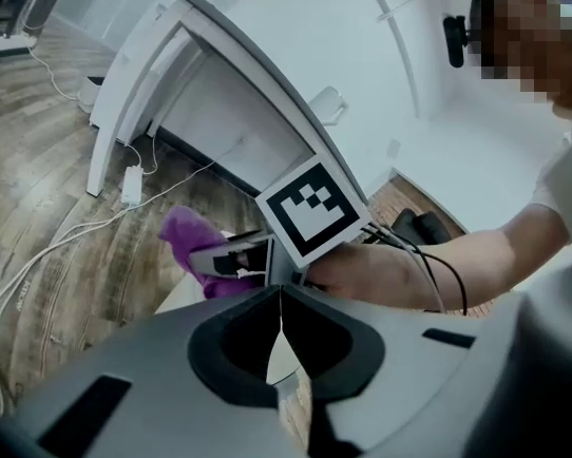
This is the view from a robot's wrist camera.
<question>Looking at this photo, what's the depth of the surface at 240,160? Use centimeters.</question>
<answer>124.9</answer>
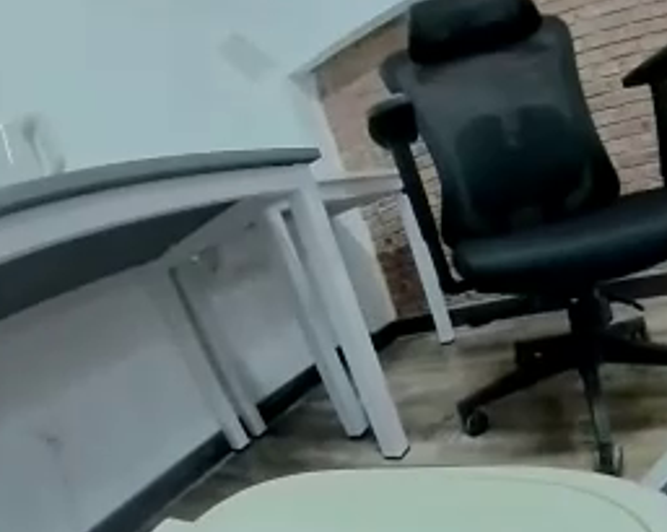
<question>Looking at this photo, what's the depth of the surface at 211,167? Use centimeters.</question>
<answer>68.6</answer>
